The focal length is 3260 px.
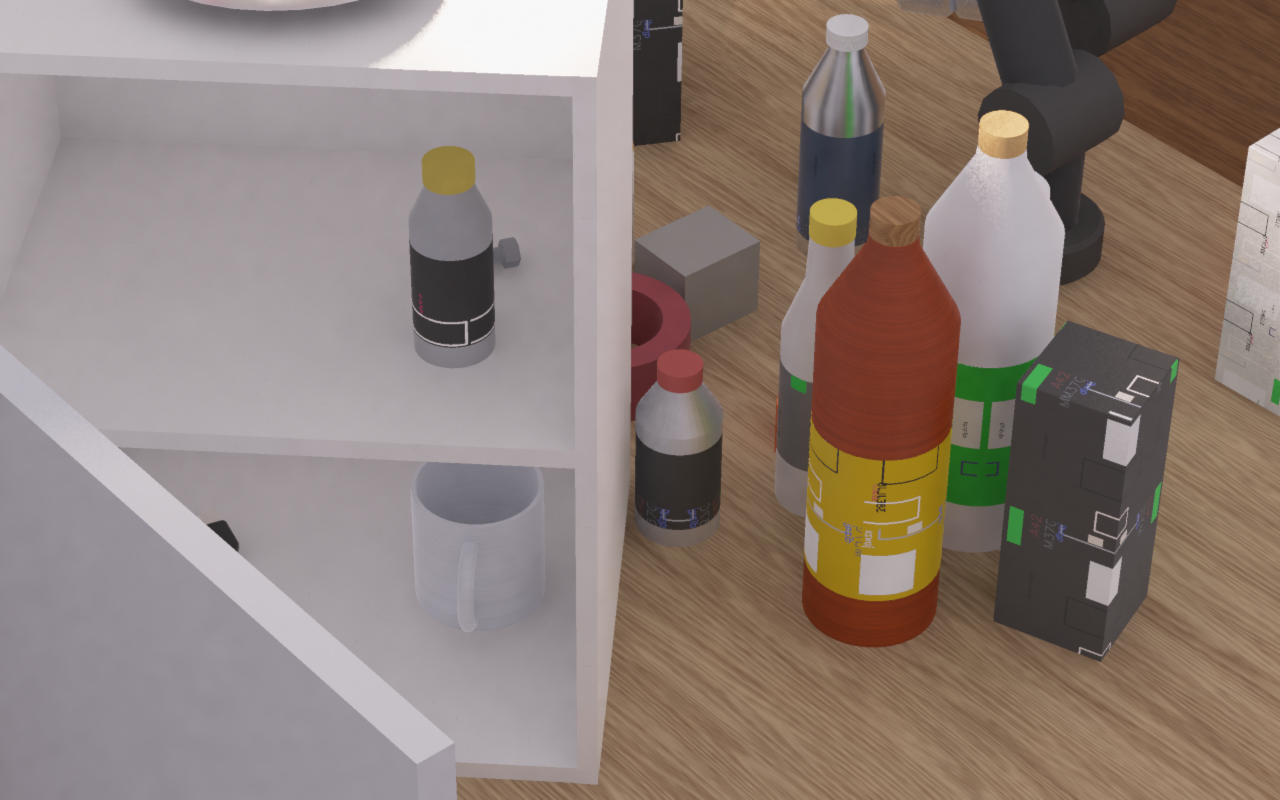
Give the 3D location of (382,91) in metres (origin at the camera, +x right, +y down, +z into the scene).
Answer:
(-0.161, -0.193, 2.037)

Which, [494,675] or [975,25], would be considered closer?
[494,675]

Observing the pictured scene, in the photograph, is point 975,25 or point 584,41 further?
point 975,25

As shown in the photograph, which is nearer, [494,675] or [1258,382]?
[494,675]

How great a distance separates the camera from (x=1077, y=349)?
6.606 ft

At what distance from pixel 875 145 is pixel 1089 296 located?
194 millimetres

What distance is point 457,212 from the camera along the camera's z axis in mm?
1830

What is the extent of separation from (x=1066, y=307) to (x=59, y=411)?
1022 mm

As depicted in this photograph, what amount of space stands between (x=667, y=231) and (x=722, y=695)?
42.4cm

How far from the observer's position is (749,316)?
236.7cm

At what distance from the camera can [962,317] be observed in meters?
2.05

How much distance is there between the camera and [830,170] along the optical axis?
7.767ft

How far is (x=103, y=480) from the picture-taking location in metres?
1.50

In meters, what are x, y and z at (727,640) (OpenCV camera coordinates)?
(0.056, 0.155, 2.094)

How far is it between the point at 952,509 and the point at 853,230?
8.16 inches

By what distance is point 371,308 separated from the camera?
1.93 meters

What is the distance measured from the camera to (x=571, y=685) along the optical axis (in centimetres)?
204.2
